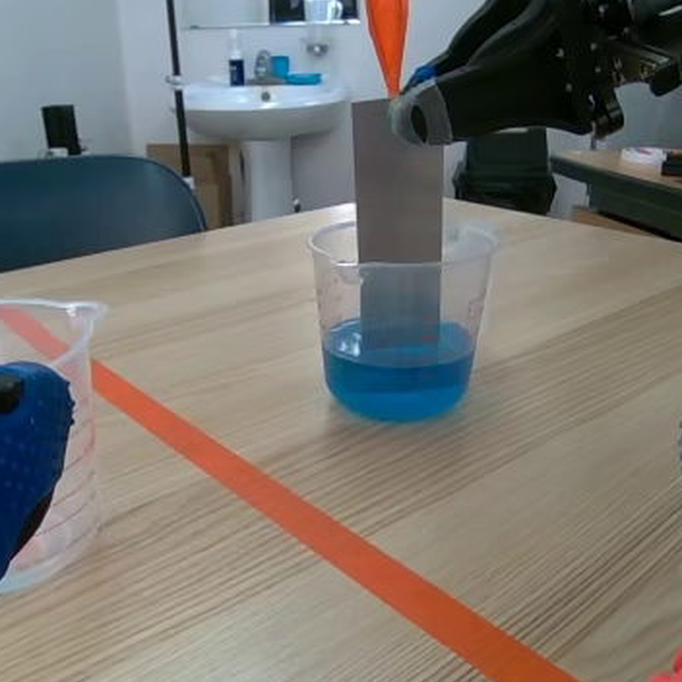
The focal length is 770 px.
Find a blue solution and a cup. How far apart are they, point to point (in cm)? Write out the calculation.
Blue solution: pixel (403, 376), depth: about 37.0 cm
Cup: pixel (400, 324), depth: about 35.5 cm
Difference in the image plane: about 2.4 cm
Depth difference = 37.0 - 35.5 = 1.5 cm
Total distance = sqrt(difference in the image plane^2 + depth difference^2) = sqrt(2.4^2 + 1.5^2) = 2.8 cm
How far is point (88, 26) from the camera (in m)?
2.429
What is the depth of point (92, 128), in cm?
255.1
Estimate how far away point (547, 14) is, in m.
0.310
